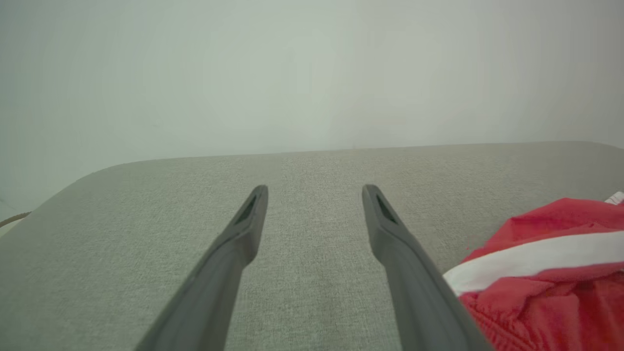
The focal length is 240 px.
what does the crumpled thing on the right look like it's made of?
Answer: It looks like soft fabric.
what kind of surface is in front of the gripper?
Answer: It's a plain grey surface with a fine speckled texture, with a pale wall behind it.
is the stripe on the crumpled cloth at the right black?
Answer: no, the stripe is white
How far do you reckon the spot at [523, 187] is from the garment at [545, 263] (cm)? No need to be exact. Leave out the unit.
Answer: 19
